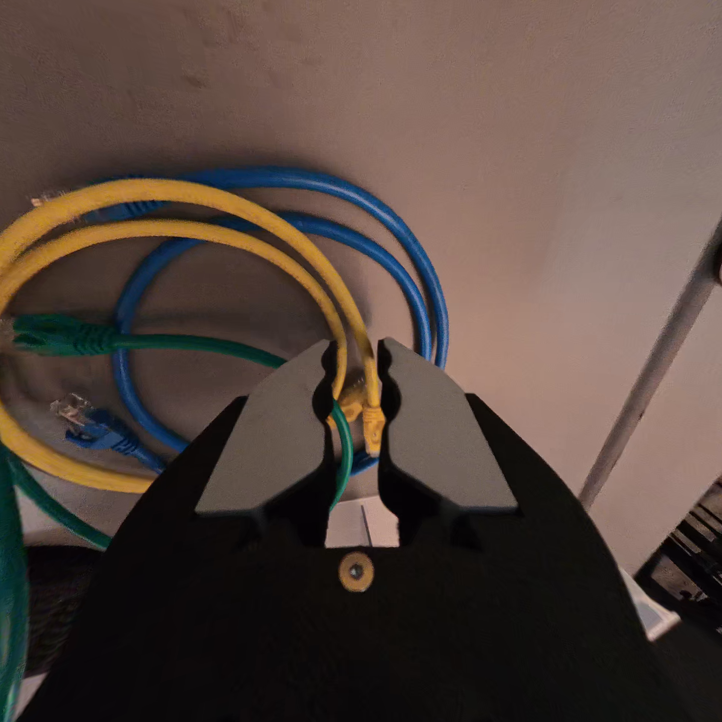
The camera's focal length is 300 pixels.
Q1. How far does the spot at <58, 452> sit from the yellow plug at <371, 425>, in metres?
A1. 0.151 m

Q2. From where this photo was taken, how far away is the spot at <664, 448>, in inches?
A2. 10.7 in

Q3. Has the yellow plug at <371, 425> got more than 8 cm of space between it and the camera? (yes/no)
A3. yes

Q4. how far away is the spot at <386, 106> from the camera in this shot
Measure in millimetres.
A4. 110 mm

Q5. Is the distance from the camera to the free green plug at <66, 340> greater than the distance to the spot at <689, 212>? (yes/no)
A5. no

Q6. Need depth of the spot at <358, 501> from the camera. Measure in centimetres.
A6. 21.9 cm

